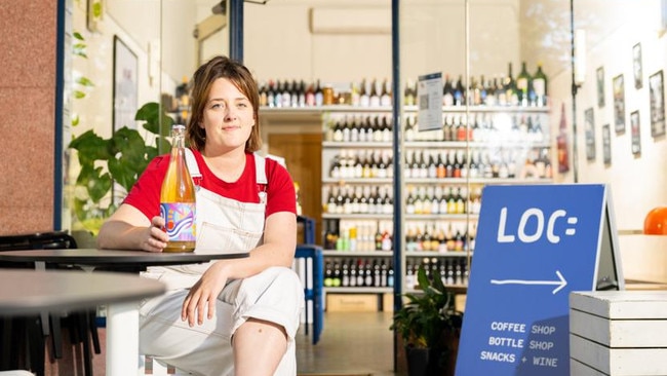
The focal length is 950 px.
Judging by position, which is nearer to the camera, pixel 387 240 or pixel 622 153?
pixel 622 153

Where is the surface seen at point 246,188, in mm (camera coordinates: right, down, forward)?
(-232, 1, 2547)

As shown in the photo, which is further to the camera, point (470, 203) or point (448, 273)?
point (448, 273)

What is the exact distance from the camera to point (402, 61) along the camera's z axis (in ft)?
18.2

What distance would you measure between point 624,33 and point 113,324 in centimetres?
384

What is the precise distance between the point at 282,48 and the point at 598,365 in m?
8.81

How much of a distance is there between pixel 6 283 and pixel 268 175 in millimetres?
1522

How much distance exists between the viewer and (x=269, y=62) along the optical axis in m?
11.1

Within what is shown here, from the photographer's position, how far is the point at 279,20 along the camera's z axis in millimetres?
11242

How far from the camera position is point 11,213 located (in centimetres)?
450

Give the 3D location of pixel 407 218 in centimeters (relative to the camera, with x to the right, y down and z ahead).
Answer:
(56, 23, 719)

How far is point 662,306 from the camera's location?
262cm

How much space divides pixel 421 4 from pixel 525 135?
0.99 meters

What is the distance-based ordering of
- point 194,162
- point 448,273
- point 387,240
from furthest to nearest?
point 387,240, point 448,273, point 194,162

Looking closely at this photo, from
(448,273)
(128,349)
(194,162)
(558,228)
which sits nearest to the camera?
(128,349)

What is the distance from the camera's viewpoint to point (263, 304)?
212 cm

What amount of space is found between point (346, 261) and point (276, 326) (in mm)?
8110

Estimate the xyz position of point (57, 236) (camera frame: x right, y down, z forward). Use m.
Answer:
(-1.13, 0.20, 3.91)

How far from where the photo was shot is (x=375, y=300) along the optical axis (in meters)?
10.0

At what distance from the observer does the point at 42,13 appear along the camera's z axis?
15.4 ft

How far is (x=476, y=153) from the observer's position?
5535 millimetres

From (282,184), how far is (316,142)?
30.4 feet

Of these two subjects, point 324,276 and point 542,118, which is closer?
point 542,118
